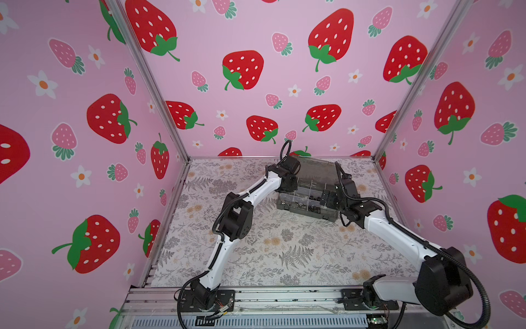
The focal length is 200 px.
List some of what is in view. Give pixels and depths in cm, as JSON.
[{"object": "aluminium base rail frame", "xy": [284, 308], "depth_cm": 74.4}]
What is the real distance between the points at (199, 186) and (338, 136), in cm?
83.9
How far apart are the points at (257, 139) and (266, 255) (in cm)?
63.8
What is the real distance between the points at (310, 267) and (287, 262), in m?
0.10
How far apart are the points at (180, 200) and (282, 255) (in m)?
0.60
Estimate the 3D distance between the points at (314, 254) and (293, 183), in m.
0.32
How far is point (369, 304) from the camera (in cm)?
68.2
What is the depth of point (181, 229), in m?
0.94
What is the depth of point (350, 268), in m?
0.83
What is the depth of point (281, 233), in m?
0.93
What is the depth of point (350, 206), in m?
0.66
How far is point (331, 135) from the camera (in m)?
1.15
